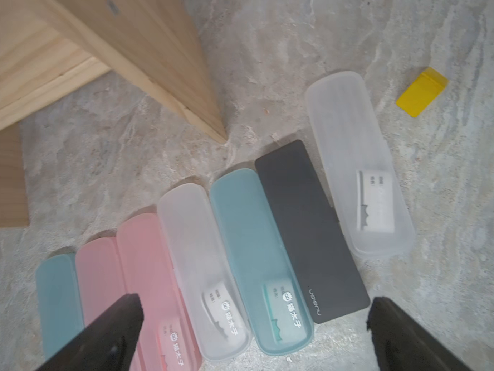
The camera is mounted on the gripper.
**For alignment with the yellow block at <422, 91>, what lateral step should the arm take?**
Right by 19.8 centimeters

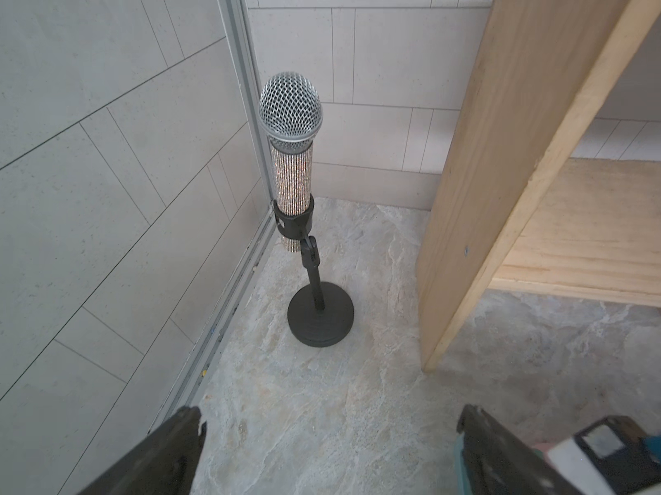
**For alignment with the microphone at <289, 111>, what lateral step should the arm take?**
Left by 3.4 centimeters

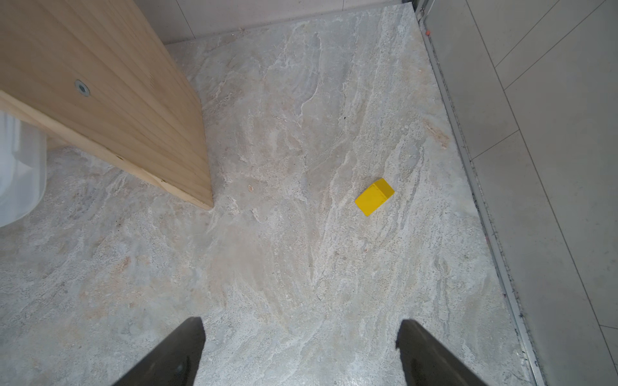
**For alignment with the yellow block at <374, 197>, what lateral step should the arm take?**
Right by 10.9 centimeters

